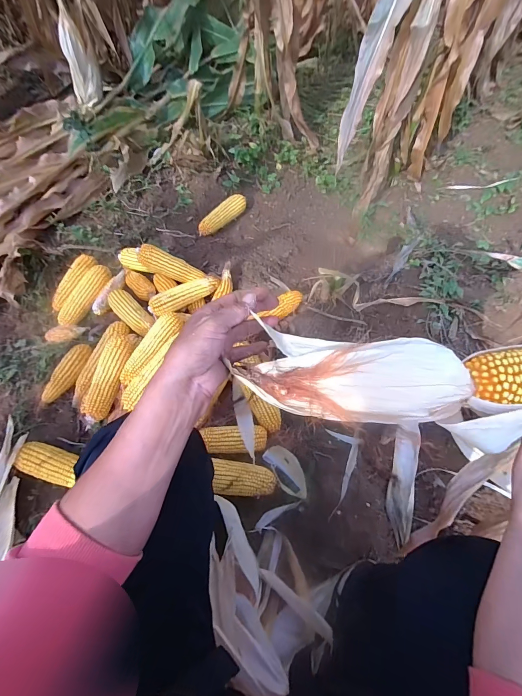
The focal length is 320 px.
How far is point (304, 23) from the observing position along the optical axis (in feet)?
5.145

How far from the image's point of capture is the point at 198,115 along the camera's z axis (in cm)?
110.9

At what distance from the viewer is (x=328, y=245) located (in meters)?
1.082

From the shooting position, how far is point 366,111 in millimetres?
1341

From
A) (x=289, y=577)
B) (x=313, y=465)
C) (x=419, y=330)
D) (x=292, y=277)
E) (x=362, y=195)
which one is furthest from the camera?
(x=362, y=195)

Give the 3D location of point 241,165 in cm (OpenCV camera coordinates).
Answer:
(-7.7, -70.6, 124.3)

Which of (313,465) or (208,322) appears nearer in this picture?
(208,322)

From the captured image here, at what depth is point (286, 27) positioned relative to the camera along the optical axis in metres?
1.052

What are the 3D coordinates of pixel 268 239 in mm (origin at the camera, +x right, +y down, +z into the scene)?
(25, -371, 1095)

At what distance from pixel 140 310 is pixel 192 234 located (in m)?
0.384

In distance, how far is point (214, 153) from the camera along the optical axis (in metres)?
1.220

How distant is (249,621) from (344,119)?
1159 millimetres

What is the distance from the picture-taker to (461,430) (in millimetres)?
301

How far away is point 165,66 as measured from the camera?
137.3cm

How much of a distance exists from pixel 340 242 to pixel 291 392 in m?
0.902

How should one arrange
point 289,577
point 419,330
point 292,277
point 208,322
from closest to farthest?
point 208,322 < point 289,577 < point 419,330 < point 292,277

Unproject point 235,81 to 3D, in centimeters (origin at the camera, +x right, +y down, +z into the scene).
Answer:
(-10.3, -108.2, 130.6)

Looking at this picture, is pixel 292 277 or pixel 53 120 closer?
pixel 292 277

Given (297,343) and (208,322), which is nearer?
(208,322)

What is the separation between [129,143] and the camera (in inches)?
48.69

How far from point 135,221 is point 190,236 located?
0.181 meters

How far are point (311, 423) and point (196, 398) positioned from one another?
531 millimetres

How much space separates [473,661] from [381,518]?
0.437 meters
